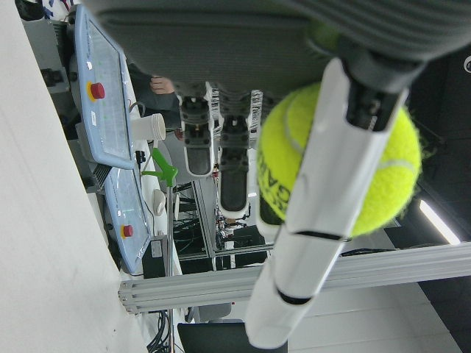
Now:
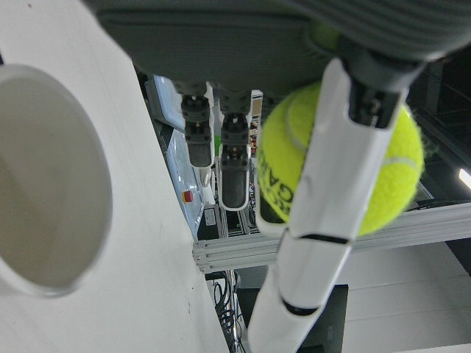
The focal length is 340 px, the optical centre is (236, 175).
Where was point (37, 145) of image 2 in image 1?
out of view
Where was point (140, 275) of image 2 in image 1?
[38, 327]
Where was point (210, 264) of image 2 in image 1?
[137, 304]
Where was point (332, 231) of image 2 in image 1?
moved
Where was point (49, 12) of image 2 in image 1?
out of view
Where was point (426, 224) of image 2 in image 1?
[345, 272]
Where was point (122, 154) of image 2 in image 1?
[28, 204]
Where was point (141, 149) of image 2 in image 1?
[57, 195]
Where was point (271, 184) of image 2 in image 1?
moved
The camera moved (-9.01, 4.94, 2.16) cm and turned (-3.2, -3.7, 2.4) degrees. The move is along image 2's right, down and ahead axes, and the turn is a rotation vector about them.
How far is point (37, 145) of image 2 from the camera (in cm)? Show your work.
In image 1: out of view, so can't triangulate
Depth by eye ≈ 18.0 cm
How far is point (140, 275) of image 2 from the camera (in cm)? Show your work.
In image 1: (38, 327)
Lens distortion: small
Corrected for the turn = (38, 327) rotated by (3.2, 3.7, -2.4) degrees = (76, 307)
Disparity in x = 76 − 140 = -64 px
Pixels from centre = 76 − 236 = -160 px
Depth = (focal length × move right − pixels from centre × move ahead) ÷ disparity = (340 × (-9.01) − (-160) × 2.16) ÷ (-64) = (-3063.4 − (-345.6)) ÷ (-64) = -2717.8 ÷ (-64) = 42.5 cm
